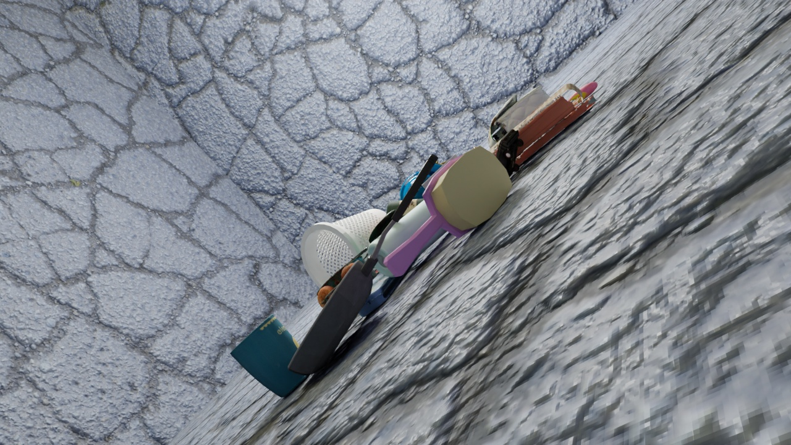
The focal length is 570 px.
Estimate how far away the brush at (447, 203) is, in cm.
73.3
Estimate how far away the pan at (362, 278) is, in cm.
77.1
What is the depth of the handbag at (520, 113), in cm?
113.4
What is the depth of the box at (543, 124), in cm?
89.5
